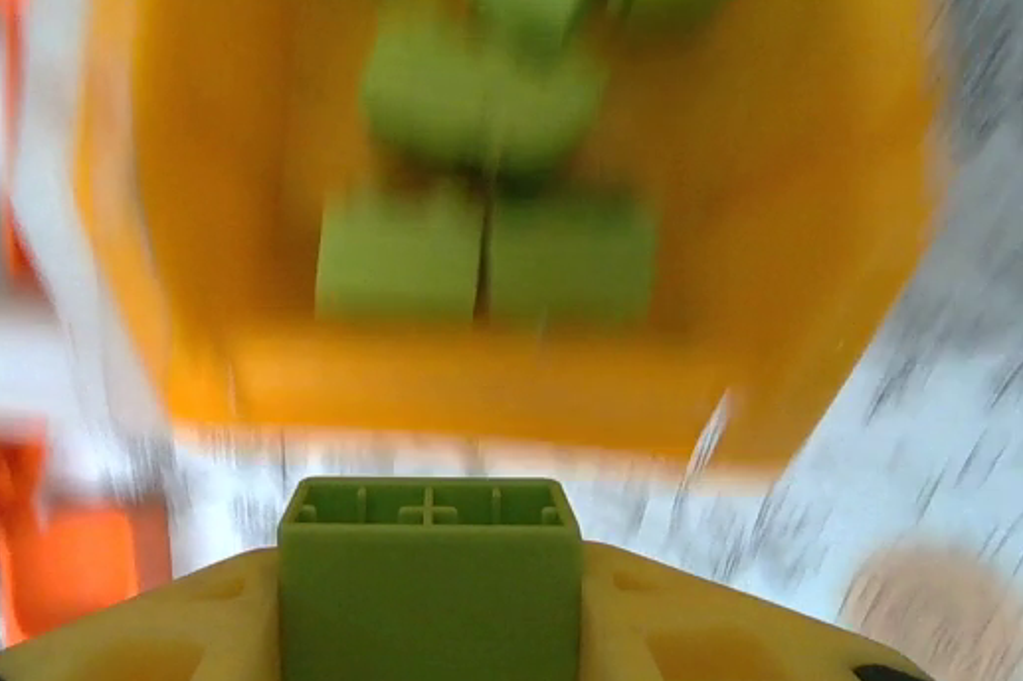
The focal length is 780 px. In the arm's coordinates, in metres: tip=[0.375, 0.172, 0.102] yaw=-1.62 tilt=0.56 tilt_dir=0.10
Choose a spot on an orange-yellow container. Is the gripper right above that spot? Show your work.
Orange-yellow container: at (772, 131)
Where the gripper would land: (425, 584)
Gap right in the image: about 0.061 m
Gap up in the image: about 0.068 m
Image right, in the arm's axes = (cos(yaw), sin(yaw)) = (cos(-1.62), sin(-1.62)) = (-0.049, -0.999)
Image up, in the arm's axes = (-sin(yaw), cos(yaw)) = (0.999, -0.049)
Move = gap right * image right + gap up * image up = 0.061 * (-0.049, -0.999) + 0.068 * (0.999, -0.049) = (0.065, -0.064) m
Target = tip + move = (0.375, 0.172) + (0.065, -0.064) = (0.440, 0.108) m
Distance to move = sqrt(0.065^2 + (-0.064)^2) = 0.091 m
Lined up (within 0.02 m)? 0.091 >= 0.02, so no
